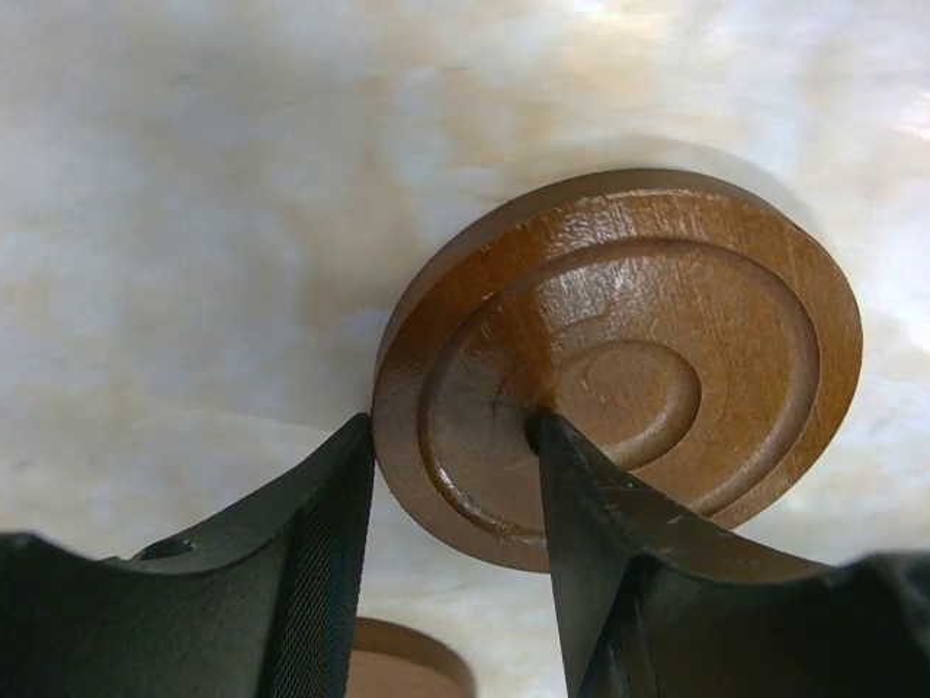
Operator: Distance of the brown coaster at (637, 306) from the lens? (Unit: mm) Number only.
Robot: 126
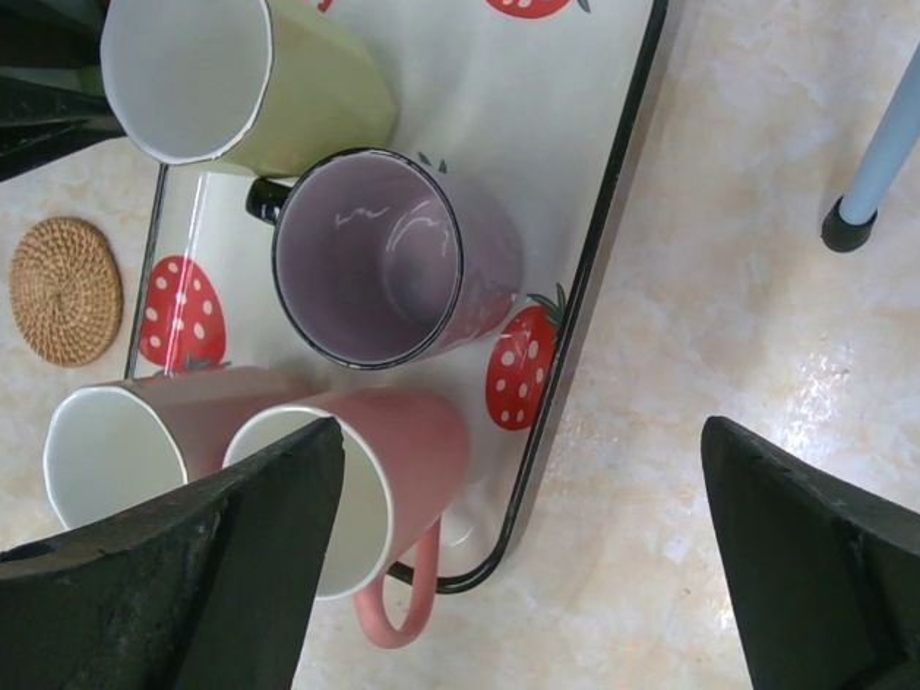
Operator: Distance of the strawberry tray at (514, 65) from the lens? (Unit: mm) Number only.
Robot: 317
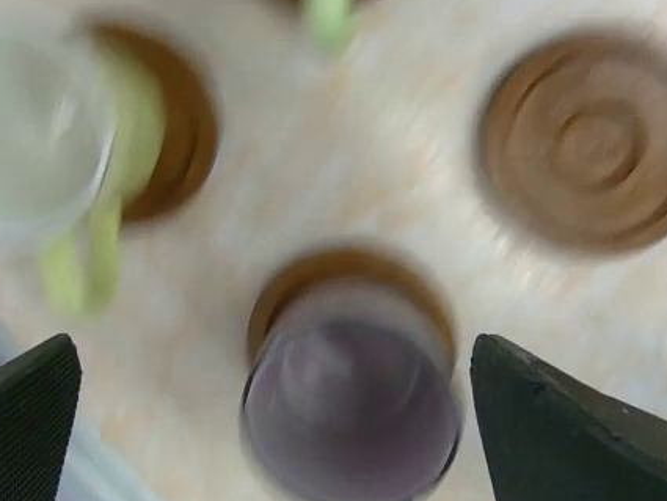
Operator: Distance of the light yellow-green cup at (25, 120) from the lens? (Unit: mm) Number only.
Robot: 266
